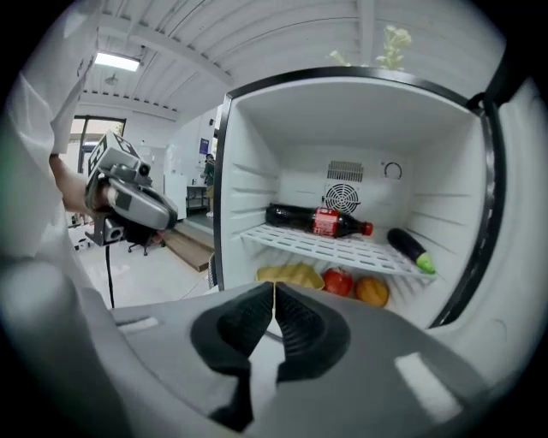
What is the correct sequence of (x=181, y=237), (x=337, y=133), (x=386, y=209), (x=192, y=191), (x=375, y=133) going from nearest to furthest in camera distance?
(x=375, y=133)
(x=337, y=133)
(x=386, y=209)
(x=181, y=237)
(x=192, y=191)

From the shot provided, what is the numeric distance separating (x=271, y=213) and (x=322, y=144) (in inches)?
8.69

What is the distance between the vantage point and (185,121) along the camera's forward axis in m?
2.173

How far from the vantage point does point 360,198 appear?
286 millimetres

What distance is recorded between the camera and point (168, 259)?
1502 mm

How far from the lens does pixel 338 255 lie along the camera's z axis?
0.190 metres

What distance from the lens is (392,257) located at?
0.592 ft

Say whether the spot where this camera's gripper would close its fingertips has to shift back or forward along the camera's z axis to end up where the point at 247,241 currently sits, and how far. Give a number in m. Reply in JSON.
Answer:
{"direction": "forward", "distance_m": 0.170}

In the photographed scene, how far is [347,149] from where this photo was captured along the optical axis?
0.281 m

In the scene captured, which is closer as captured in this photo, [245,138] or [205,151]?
[245,138]

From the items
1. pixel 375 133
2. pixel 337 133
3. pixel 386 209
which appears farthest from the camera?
pixel 386 209

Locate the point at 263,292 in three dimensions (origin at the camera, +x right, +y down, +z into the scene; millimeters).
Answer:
(-9, 59, 92)

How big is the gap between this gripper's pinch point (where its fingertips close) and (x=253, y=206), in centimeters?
19.0

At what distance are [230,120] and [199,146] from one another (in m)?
3.711

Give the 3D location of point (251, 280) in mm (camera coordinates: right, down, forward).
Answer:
(-62, 163, 316)

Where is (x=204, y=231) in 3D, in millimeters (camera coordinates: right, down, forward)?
(-1340, 260, 2266)

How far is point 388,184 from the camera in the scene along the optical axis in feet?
0.830

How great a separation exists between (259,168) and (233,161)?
7.9 centimetres

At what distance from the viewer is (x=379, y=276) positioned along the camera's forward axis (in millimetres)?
268

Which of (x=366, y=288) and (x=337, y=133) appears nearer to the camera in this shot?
(x=337, y=133)

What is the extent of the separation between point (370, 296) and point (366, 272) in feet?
0.209

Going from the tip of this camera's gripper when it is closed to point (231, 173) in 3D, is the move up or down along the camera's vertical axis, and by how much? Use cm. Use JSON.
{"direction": "up", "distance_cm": 12.7}

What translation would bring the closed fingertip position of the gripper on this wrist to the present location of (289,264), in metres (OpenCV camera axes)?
(0.053, 0.096, 0.288)

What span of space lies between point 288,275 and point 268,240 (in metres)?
0.200

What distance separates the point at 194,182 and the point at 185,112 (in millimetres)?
1694

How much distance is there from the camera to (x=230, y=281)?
0.248 m

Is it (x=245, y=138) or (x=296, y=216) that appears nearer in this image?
(x=245, y=138)
